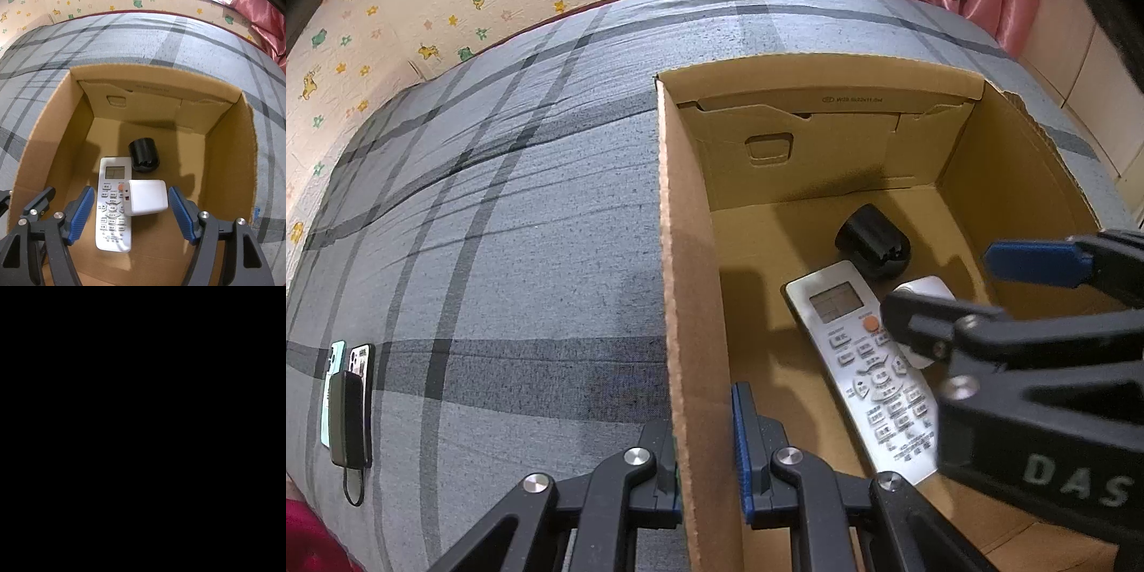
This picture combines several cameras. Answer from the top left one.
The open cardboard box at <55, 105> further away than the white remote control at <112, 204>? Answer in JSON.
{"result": false}
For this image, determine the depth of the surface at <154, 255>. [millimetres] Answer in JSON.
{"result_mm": 146}
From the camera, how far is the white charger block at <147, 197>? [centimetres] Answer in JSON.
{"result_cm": 14.7}
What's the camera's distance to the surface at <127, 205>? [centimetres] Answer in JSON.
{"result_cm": 14.4}
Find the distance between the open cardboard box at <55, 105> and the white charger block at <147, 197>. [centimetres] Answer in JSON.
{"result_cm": 15.2}
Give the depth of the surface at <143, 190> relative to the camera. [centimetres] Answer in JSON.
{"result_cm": 14.9}
